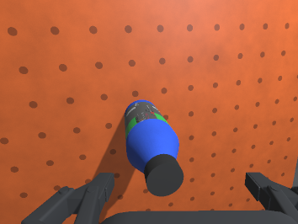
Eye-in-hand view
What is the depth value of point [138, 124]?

175 mm

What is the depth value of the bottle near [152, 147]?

145 mm

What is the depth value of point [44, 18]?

216 mm

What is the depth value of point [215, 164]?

334 mm

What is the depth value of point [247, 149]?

337 mm

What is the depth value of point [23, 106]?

244 mm

